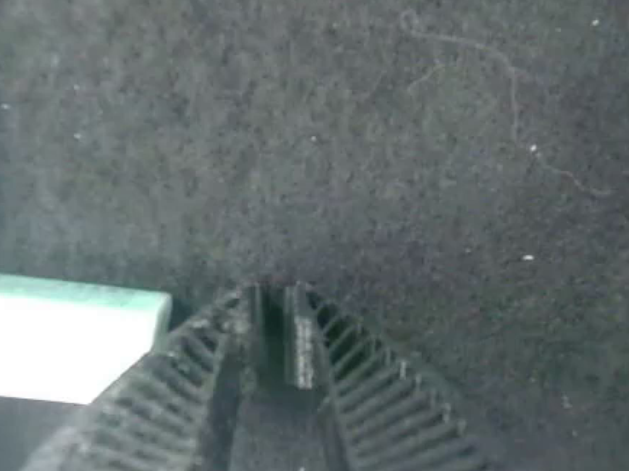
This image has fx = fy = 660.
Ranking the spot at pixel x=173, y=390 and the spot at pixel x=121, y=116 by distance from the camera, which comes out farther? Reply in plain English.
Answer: Given the spot at pixel x=173, y=390 and the spot at pixel x=121, y=116, the farther one from the lens is the spot at pixel x=121, y=116.
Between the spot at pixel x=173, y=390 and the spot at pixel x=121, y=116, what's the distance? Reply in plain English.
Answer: The distance from the spot at pixel x=173, y=390 to the spot at pixel x=121, y=116 is 5.7 centimetres.
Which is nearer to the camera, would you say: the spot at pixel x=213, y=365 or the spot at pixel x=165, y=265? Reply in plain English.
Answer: When the spot at pixel x=213, y=365 and the spot at pixel x=165, y=265 are compared by distance to the camera, the closer is the spot at pixel x=213, y=365.
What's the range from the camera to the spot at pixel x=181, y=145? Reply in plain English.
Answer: The depth of the spot at pixel x=181, y=145 is 13.0 centimetres.
